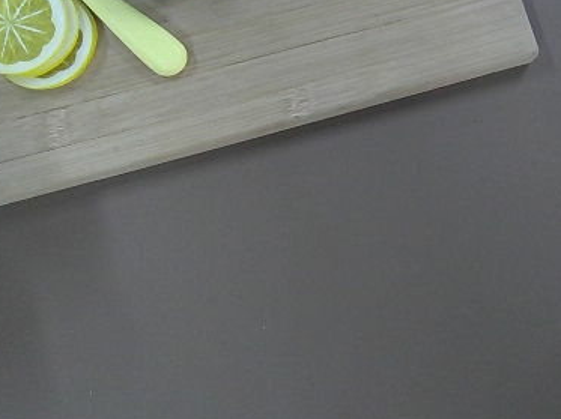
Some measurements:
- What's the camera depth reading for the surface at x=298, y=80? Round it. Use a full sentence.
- The estimated depth of the surface at x=298, y=80 from the camera is 39 centimetres.
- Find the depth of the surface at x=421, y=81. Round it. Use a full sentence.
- The surface at x=421, y=81 appears at a camera distance of 38 centimetres.
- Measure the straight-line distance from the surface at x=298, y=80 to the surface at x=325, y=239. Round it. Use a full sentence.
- The direct distance between the surface at x=298, y=80 and the surface at x=325, y=239 works out to 9 centimetres.
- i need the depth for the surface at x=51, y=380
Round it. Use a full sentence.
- The range from the camera to the surface at x=51, y=380 is 40 centimetres.
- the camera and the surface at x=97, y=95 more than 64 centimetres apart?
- no
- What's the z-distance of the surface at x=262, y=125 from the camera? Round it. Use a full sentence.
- The distance from the camera to the surface at x=262, y=125 is 39 centimetres.
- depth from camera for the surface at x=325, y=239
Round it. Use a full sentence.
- The distance between the lens and the surface at x=325, y=239 is 39 centimetres.
